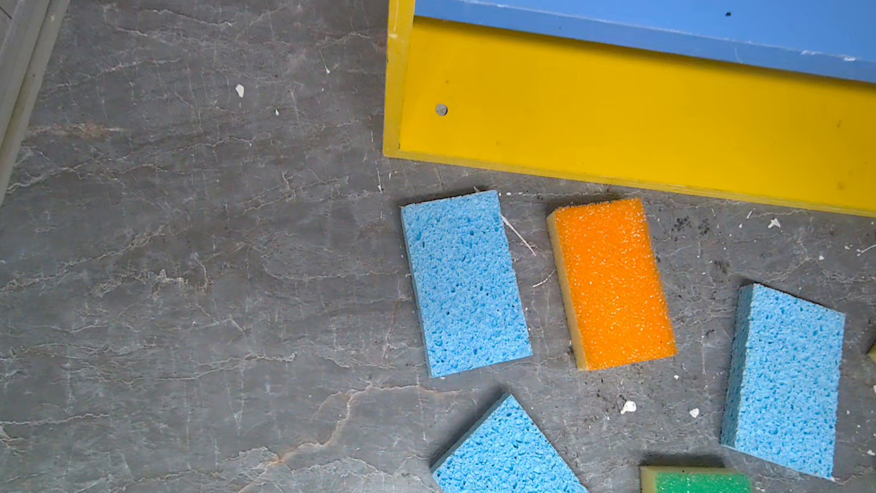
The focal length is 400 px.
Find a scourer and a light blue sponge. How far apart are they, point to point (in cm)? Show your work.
Scourer: pixel (602, 243), depth ~ 30.1 cm
Light blue sponge: pixel (778, 424), depth ~ 29.4 cm
Offset across the image ~ 17.7 cm
Depth offset = 30.1 - 29.4 = 0.7 cm
Total distance = sqrt(offset across the image**2 + depth offset**2) = sqrt(17.7**2 + 0.7**2) = 17.7 cm
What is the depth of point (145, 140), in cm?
31.0
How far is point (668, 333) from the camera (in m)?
0.293
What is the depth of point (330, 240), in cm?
30.8
